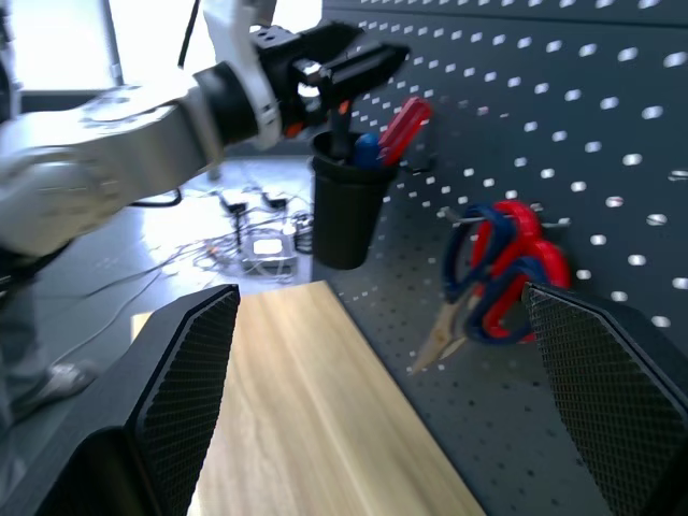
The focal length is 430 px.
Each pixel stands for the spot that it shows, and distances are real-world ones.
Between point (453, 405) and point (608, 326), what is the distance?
0.34 m

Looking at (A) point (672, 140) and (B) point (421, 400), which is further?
(B) point (421, 400)

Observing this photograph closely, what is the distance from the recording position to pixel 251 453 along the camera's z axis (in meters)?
0.40

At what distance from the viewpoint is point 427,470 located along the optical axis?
1.301ft

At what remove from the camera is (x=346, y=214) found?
14.37 inches

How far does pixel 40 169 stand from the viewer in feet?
0.66

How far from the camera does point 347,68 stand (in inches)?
11.79

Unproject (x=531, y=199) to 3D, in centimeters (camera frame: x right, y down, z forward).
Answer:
(12.2, -3.7, 26.6)

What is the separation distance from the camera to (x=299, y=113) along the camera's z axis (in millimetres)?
271

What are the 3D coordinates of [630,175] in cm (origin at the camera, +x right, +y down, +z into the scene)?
(14.5, -4.1, 20.8)

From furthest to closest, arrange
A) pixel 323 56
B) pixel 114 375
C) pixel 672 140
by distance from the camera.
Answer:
pixel 323 56
pixel 672 140
pixel 114 375

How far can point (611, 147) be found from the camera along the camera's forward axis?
215 mm

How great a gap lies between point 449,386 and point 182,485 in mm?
353

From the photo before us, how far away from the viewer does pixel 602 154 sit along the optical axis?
22.0cm

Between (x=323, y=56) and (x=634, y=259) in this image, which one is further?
(x=323, y=56)

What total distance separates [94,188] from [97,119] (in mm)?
36

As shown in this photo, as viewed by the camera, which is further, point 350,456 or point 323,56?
point 350,456

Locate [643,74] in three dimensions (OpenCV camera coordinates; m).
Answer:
(0.144, -0.086, 0.197)

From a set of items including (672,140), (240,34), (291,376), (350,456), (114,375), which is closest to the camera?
(114,375)

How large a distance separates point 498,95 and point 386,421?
12.90 inches

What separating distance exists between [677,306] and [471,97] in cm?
18.6

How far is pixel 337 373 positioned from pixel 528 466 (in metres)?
0.24

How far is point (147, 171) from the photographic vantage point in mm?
226
